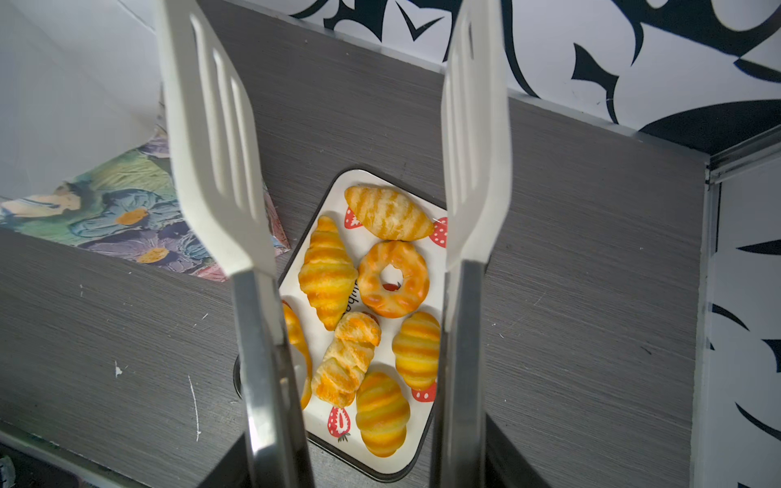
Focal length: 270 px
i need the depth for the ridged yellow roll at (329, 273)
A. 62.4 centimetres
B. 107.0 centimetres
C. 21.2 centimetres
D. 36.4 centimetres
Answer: D.
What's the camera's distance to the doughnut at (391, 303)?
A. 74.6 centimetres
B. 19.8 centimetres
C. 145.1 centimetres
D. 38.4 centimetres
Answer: D.
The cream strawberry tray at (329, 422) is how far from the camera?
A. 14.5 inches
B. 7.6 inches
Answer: A.
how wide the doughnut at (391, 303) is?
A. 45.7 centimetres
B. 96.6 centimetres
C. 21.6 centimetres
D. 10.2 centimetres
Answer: D.
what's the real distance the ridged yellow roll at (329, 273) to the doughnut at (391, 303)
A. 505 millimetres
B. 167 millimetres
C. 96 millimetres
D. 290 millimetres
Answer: C.
